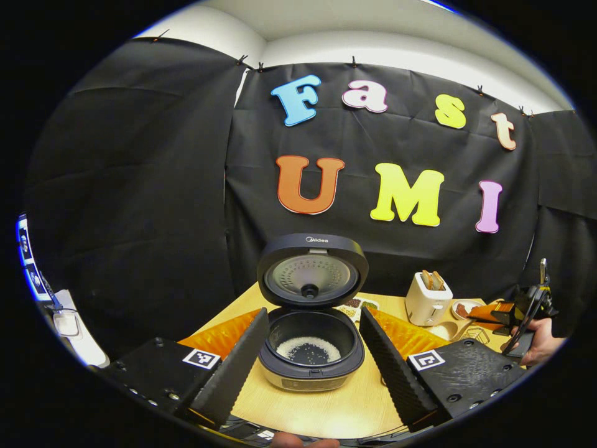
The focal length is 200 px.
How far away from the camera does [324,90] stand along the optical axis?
76.5 centimetres

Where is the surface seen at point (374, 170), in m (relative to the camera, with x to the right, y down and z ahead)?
(0.326, -0.272, 0.799)

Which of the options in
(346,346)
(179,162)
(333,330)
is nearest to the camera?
(346,346)

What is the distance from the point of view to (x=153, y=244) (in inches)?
26.25

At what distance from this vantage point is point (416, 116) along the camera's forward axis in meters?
0.681

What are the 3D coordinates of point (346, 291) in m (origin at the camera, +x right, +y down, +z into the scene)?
(0.108, 0.178, 0.425)

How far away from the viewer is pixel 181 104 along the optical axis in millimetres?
600

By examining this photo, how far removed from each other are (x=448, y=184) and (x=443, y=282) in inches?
20.40

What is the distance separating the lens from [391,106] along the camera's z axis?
70.2 cm

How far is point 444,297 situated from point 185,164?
114.7cm

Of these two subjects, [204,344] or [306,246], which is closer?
[204,344]

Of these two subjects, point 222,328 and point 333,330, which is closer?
point 222,328

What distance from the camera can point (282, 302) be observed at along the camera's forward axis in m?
0.442

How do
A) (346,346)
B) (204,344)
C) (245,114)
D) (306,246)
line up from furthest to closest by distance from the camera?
(245,114), (346,346), (306,246), (204,344)

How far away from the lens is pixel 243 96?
33.16 inches

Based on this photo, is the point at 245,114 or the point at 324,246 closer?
the point at 324,246

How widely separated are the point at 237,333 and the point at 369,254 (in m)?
0.839

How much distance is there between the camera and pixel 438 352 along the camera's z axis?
0.056 metres

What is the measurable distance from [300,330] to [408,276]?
63.8 cm

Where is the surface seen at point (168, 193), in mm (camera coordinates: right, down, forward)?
(-550, -147, 699)

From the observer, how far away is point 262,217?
94.3 centimetres

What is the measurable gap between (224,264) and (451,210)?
3.896ft

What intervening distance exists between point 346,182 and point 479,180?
672 millimetres
